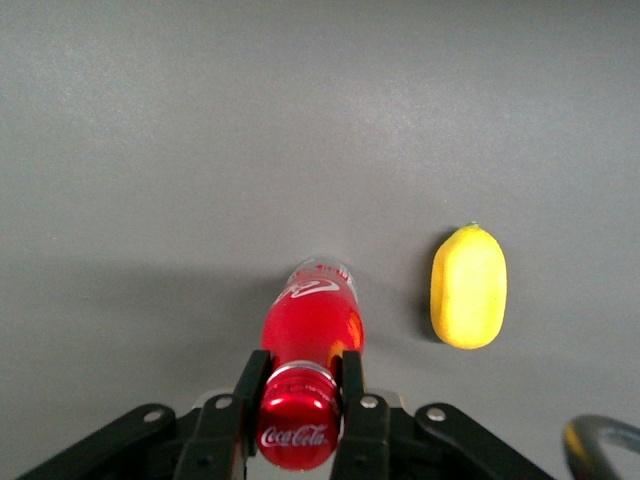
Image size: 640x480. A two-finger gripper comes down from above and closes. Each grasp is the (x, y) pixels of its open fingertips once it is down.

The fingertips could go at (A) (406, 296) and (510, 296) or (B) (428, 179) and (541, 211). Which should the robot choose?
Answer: A

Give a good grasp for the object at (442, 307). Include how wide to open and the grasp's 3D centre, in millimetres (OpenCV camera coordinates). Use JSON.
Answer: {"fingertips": [[403, 270], [515, 298]], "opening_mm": 88, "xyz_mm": [100, 33, 285]}

